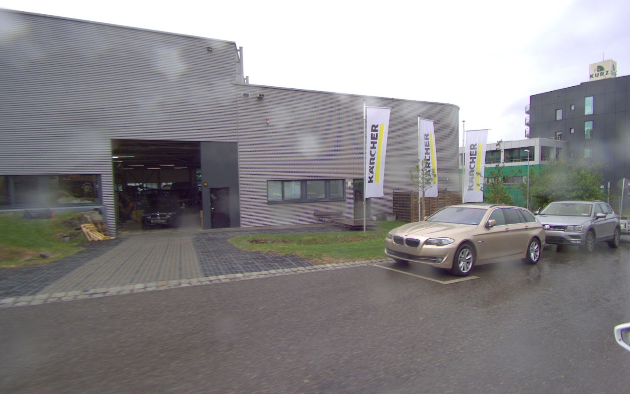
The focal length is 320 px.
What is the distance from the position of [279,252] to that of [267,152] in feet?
35.6

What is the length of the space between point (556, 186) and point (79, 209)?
23.9 metres

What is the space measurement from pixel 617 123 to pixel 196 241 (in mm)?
69898

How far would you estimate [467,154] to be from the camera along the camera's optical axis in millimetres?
18584

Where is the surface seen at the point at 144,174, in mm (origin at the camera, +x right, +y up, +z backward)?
(-21280, 2961, -39854)

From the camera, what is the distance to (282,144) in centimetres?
1857

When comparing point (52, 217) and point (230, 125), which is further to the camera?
point (230, 125)

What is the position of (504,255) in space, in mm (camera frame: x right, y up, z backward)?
(4402, -1266, -7589)

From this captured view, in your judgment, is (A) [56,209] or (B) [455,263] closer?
(B) [455,263]

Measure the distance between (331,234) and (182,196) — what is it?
18.2 m

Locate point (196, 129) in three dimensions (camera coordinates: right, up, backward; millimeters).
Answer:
(-6271, 3477, -16725)

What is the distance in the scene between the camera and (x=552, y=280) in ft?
33.7

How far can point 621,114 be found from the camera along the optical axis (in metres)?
53.1

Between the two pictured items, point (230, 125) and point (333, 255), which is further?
point (230, 125)

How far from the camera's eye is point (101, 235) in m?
13.5

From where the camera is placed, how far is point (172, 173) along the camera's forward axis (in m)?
40.3

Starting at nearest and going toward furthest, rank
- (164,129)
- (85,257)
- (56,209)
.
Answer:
(85,257), (56,209), (164,129)

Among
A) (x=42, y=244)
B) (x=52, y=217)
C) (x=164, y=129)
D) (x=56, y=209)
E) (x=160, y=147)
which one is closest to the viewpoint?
(x=42, y=244)

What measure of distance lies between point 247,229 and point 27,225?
784 centimetres

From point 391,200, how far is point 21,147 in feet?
62.7

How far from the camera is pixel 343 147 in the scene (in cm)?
2007

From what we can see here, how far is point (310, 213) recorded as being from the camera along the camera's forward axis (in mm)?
19398

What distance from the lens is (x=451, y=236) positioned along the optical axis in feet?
21.7
